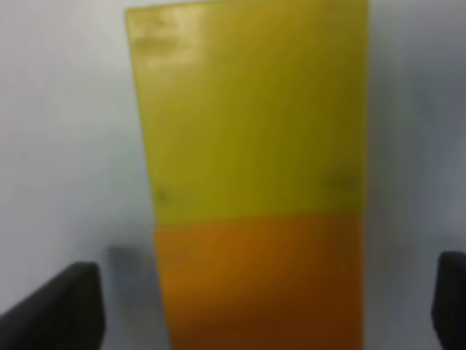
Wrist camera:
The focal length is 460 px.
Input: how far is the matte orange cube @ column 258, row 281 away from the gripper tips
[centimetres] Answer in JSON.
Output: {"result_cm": 1.7}
